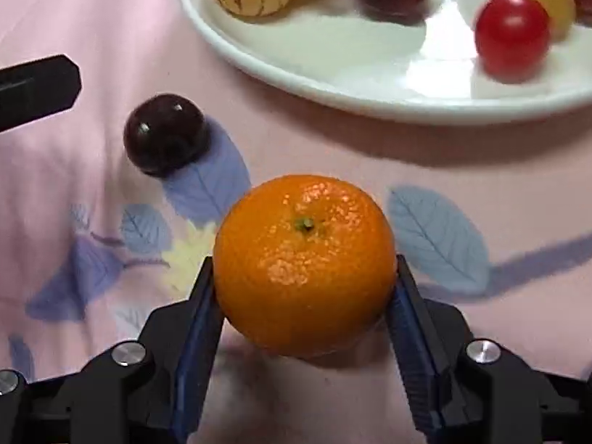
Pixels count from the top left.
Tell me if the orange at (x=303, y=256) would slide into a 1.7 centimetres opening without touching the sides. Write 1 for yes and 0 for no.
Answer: 0
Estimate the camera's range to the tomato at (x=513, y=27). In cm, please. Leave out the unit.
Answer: 14.8
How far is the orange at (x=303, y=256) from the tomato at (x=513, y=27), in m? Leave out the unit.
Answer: 0.118
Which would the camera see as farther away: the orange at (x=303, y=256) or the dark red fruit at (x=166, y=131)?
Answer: dark red fruit
